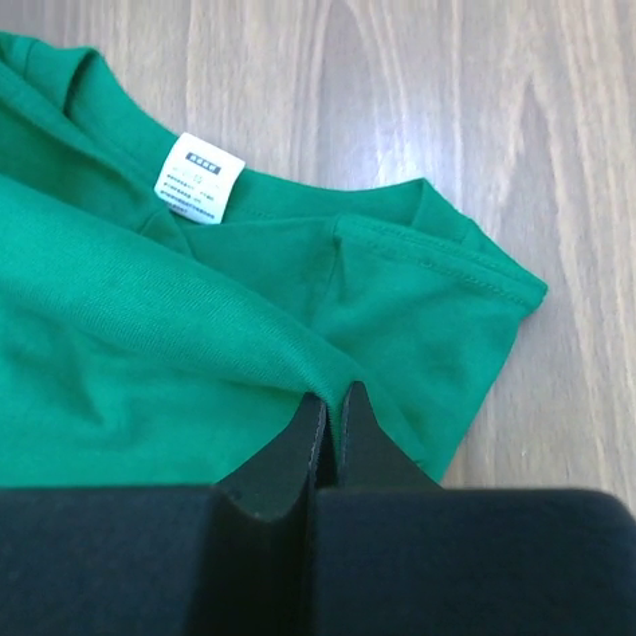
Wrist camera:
What width must the gripper clear to close on the neck label? I need it in centimeters. Leave out the unit.

2.9

